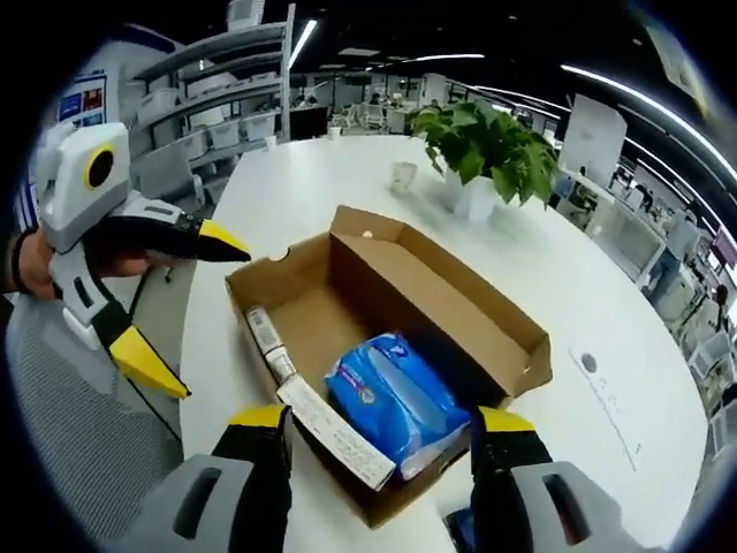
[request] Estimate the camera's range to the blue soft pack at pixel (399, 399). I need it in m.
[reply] 0.198 m, roughly.
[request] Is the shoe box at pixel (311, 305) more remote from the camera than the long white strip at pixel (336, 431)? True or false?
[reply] true
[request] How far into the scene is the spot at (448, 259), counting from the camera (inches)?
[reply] Looks like 14.6 in.
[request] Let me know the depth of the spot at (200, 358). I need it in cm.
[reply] It's 26.2 cm away.
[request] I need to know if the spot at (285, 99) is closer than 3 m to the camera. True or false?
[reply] true
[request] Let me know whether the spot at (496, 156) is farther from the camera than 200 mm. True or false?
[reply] true
